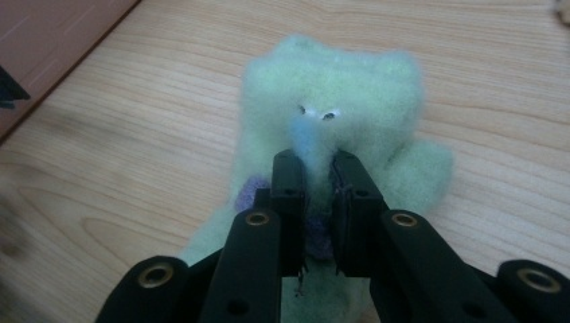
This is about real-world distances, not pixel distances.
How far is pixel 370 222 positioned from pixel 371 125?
0.031 metres

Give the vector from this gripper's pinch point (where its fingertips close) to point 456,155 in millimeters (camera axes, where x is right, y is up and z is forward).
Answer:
(72, 9, 24)

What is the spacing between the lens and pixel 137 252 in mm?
134

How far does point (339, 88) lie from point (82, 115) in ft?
0.553

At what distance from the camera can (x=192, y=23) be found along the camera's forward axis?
0.682 feet

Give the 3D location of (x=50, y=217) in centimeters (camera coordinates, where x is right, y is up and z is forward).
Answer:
(-12.0, -2.9, 14.9)

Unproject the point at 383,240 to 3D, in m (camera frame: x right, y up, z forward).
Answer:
(0.021, -0.017, 0.062)

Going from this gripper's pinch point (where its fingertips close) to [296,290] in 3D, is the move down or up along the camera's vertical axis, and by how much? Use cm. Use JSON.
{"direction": "down", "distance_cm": 2.9}

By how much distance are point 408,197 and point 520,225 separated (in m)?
0.065

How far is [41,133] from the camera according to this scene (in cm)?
17.7

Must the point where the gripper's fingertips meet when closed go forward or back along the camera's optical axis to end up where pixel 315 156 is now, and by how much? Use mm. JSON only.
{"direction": "back", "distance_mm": 27}

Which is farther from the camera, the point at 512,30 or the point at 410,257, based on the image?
the point at 512,30

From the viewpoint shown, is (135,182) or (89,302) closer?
(89,302)

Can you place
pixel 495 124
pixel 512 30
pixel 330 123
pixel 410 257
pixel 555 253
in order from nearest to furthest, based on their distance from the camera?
pixel 410 257
pixel 330 123
pixel 555 253
pixel 495 124
pixel 512 30

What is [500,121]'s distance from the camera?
14.1cm

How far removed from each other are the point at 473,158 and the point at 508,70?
6.0 cm

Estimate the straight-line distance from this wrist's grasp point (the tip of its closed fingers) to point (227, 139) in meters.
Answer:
0.062

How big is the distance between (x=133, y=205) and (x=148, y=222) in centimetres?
1.4

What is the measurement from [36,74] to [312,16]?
178mm

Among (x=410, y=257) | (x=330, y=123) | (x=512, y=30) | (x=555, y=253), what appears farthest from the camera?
(x=512, y=30)

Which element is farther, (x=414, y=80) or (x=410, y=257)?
(x=414, y=80)

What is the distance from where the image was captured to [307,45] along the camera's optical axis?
0.107 meters

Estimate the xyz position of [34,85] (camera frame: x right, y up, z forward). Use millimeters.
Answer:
(-156, 47, 180)

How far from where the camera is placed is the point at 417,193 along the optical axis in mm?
93

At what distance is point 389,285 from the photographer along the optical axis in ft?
0.201

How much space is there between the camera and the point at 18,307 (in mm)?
129

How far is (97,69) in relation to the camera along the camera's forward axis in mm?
198
